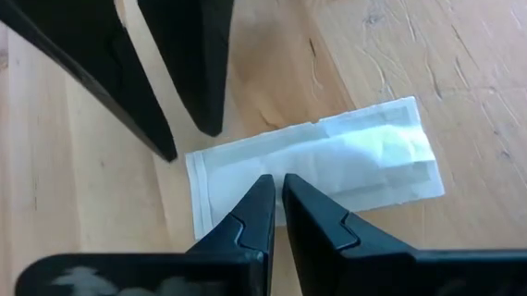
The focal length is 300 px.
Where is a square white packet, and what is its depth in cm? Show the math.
Pixel: (361, 154)
Endpoints: (191, 190), (429, 145)
Span in the image = sqrt((429 - 191)^2 + (190 - 145)^2) = 242 px
True span ≈ 8.7 cm
Distance from the camera = focal length * true span / span in the image = 300 * 8.7 / 242 = 10.8 cm
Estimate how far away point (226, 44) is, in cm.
9.9
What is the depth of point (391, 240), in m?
0.063
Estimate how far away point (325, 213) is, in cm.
7.6
